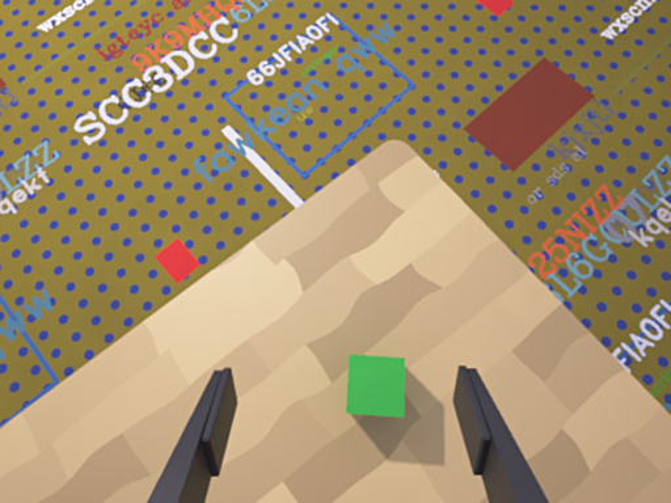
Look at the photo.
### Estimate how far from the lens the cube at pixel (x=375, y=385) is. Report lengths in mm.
235 millimetres

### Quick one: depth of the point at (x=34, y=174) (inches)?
12.3 inches

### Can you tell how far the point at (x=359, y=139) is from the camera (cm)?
31.4 centimetres

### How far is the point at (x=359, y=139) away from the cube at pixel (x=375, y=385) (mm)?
174 millimetres

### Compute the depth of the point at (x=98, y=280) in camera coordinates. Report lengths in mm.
289 millimetres

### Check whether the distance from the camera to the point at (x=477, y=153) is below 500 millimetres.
yes

